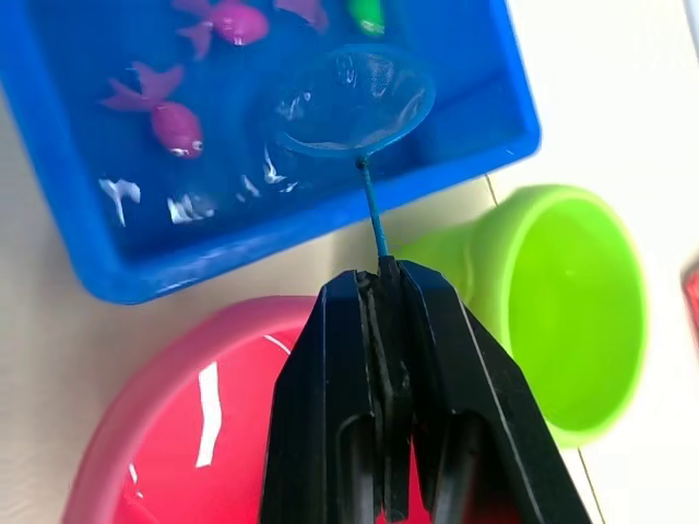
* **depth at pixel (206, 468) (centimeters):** 18.3
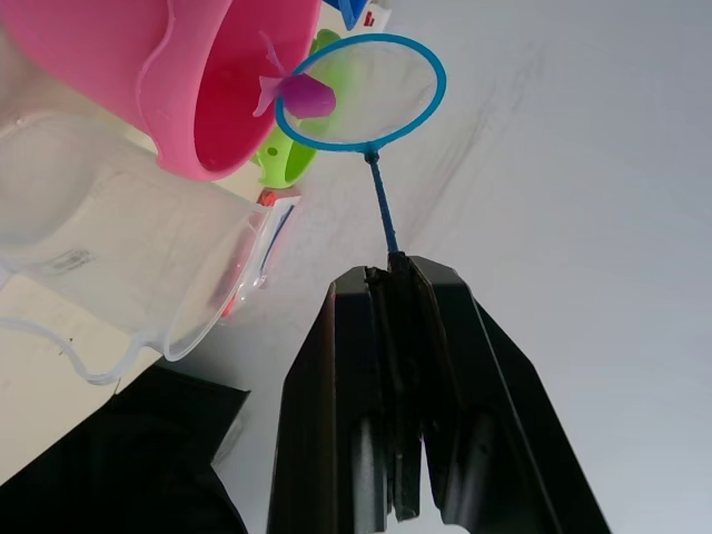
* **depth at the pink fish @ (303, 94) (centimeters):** 19.8
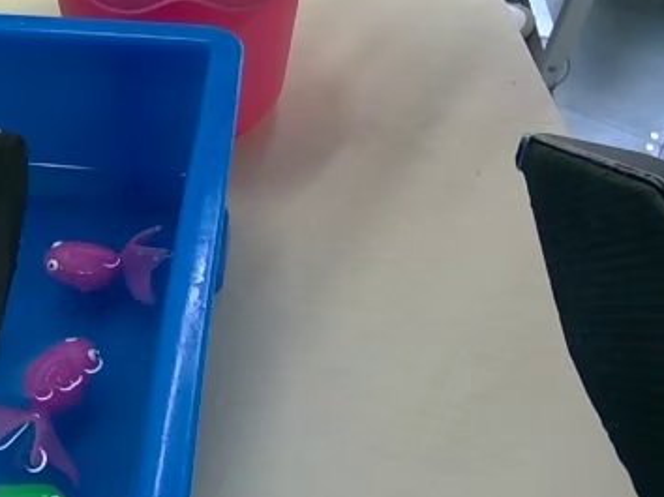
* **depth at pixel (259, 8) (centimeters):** 25.7
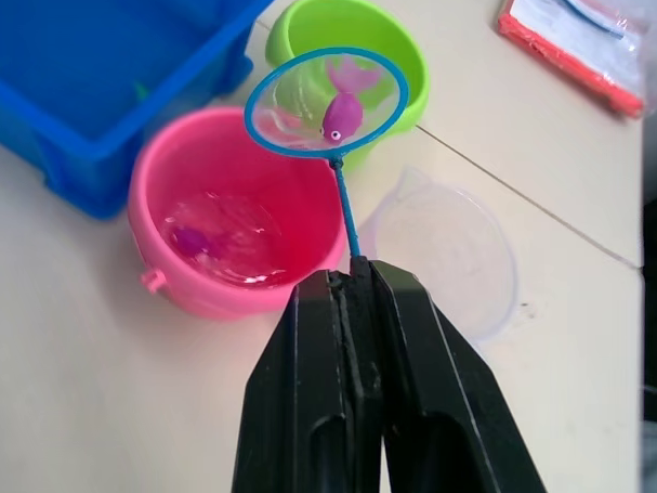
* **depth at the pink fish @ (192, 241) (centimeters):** 25.7
